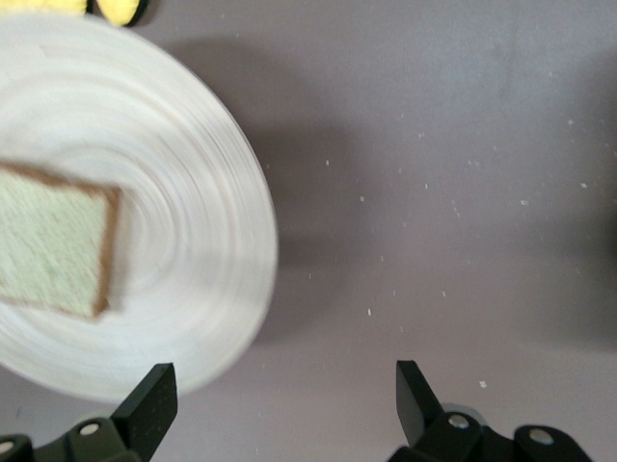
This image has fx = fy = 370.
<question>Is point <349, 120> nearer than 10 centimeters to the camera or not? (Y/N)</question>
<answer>N</answer>
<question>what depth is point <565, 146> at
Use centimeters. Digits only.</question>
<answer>30.1</answer>
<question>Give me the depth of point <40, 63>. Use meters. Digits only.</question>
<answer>0.272</answer>
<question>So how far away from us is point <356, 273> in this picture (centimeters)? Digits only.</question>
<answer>36.3</answer>
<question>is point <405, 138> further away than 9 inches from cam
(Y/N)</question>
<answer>Y</answer>
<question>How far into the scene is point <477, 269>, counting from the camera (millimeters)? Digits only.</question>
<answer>345</answer>
